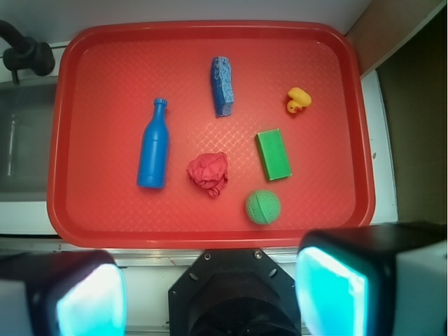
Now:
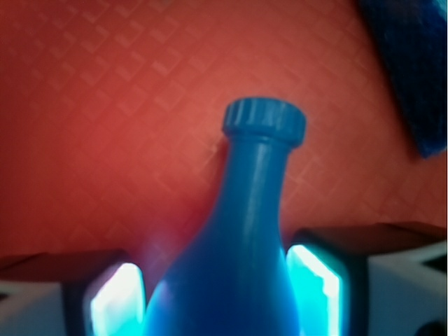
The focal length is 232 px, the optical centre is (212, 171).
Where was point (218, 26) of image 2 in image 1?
[176, 77]
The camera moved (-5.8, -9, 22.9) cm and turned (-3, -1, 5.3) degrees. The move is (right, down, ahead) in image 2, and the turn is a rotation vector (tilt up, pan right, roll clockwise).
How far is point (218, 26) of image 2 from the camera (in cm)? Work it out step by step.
Same point in image 1: (176, 77)
Lens distortion: too large to triangulate
Depth ≈ 7.5 cm
